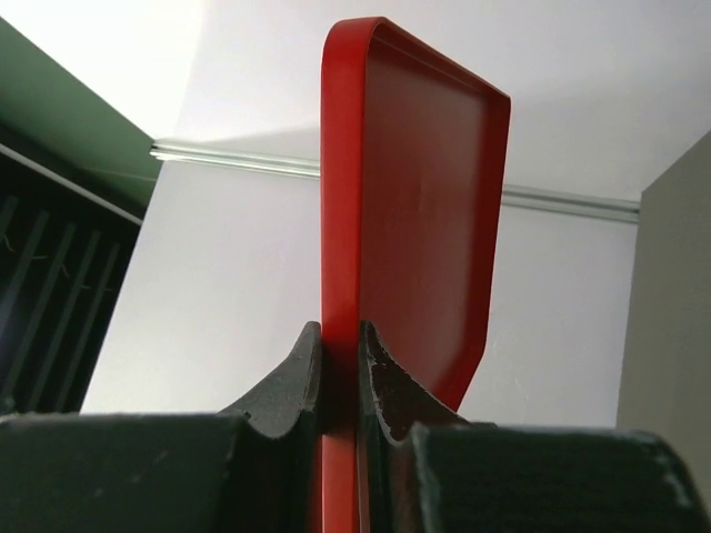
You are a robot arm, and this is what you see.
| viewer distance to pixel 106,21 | 0.572 metres |
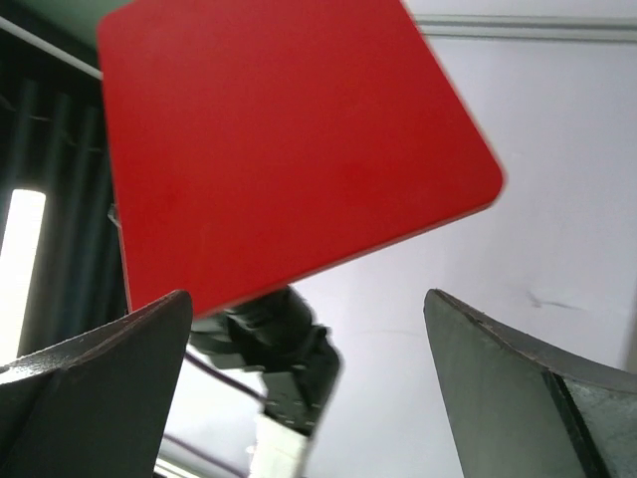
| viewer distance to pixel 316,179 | 0.193 metres |
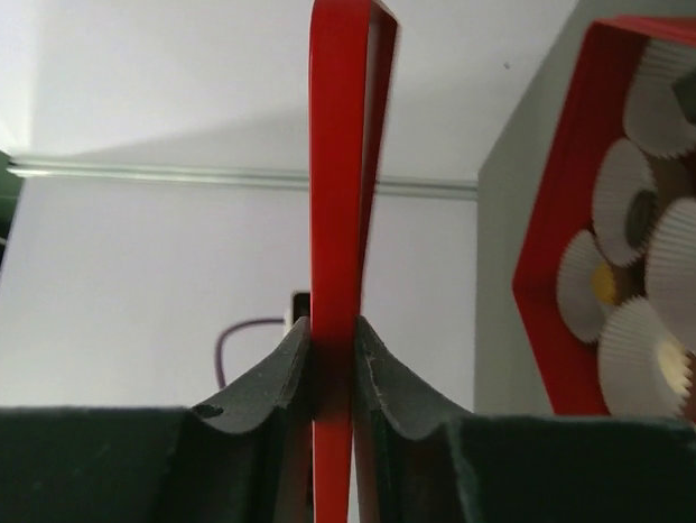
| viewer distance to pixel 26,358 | 0.820 metres |
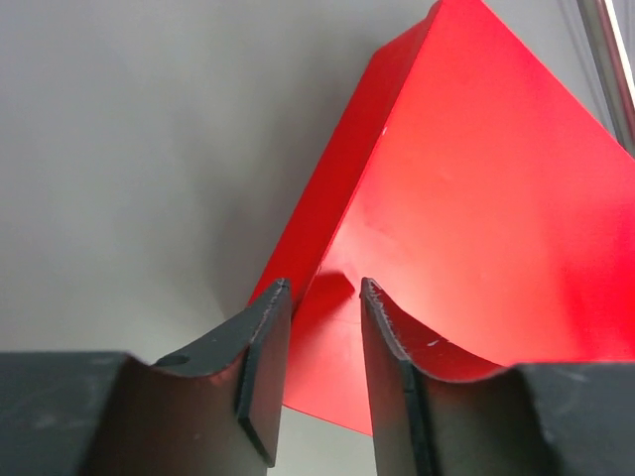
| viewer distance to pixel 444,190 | 0.167 metres |
